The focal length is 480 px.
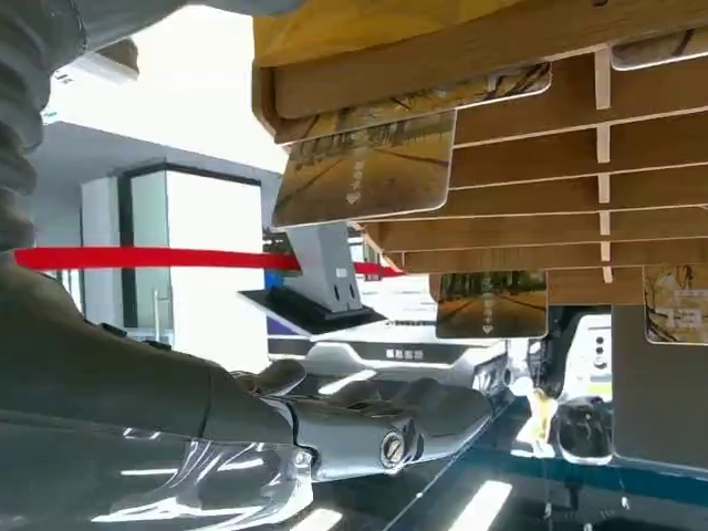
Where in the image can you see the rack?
[685,127]

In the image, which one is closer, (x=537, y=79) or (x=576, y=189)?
(x=537, y=79)

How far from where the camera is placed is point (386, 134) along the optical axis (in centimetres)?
13.7

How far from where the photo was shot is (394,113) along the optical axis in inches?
5.43

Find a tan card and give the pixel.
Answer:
(366, 172)

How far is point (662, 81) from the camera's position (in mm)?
127

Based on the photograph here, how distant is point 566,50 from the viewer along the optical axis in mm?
115

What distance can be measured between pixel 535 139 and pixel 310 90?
0.264 ft

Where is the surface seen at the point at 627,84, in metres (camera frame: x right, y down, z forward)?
(0.076, -0.050, 0.131)

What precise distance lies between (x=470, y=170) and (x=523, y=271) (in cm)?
8.1

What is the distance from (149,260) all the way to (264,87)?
1055 millimetres

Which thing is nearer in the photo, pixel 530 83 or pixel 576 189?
pixel 530 83

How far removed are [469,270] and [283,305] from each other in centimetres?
120.4

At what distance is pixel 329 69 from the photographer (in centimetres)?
15.0

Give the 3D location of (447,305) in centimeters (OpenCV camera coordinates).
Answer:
(4.8, 2.1, 24.4)

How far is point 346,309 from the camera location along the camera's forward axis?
1532 mm

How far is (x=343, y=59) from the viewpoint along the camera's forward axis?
14.7 cm

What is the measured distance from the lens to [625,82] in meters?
0.131
